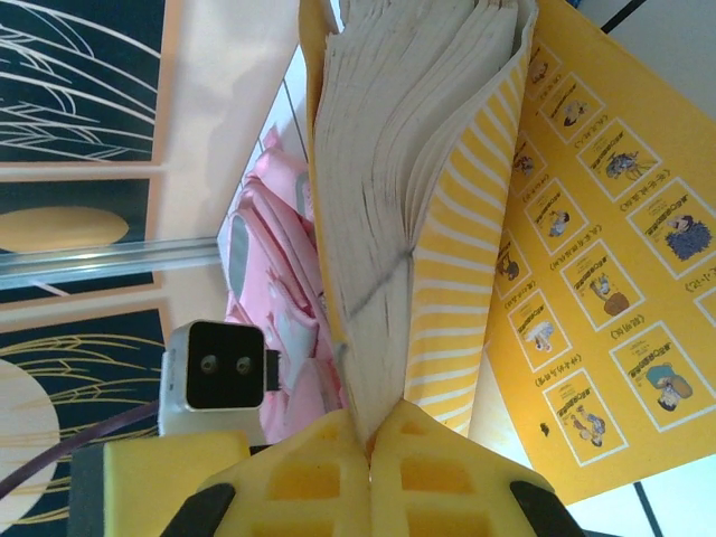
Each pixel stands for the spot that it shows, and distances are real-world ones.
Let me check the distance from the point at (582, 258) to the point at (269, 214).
26.6 cm

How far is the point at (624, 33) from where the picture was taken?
16.4 cm

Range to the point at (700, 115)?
14.3 cm

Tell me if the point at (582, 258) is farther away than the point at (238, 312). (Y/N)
N

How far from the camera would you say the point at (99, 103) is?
41.7 cm

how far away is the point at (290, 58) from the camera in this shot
42.2 cm

